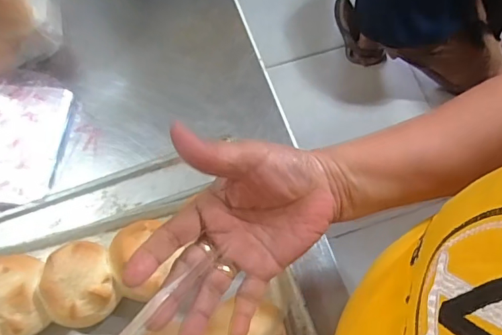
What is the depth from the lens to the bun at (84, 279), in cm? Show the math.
Edge pixels: (79, 240), (79, 330)
Actual size across the view ≈ 8.6 cm
Apparent size = 330 - 240 = 90 px
Focal length ≈ 460 px
Depth = focal length · actual size / apparent size = 460 · 8.6 / 90 = 44.0 cm
